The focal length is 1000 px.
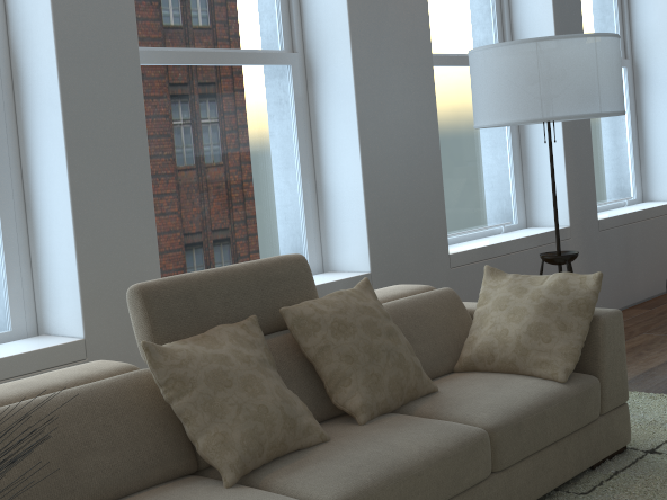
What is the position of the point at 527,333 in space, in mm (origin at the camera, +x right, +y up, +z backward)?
(740, -318, -3856)

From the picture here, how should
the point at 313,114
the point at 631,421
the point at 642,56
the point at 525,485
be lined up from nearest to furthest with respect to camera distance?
the point at 525,485, the point at 631,421, the point at 313,114, the point at 642,56

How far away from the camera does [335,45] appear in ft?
16.7

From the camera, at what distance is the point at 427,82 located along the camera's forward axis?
18.1ft

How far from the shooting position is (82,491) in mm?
2739

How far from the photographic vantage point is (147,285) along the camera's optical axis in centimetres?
320

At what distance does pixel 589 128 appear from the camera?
272 inches

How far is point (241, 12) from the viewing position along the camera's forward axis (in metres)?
4.97

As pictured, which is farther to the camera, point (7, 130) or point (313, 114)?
point (313, 114)

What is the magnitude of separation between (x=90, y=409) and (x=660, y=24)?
6467 millimetres

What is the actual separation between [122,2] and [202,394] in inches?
71.2

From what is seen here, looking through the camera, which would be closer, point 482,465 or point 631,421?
point 482,465

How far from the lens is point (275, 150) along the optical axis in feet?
16.7

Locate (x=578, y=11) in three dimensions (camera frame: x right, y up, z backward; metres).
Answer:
(1.67, 1.63, -6.80)

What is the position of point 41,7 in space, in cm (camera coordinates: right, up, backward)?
(-113, 93, -378)

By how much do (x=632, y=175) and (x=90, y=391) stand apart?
6.17m

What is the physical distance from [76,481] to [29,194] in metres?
1.61

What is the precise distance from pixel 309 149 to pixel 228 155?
0.58 metres

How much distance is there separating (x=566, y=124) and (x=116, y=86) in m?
3.63

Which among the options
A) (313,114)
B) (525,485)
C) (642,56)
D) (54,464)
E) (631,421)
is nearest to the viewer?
(54,464)

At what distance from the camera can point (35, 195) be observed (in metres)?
3.96

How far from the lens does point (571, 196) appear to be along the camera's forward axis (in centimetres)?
671

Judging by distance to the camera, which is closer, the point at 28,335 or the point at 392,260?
the point at 28,335
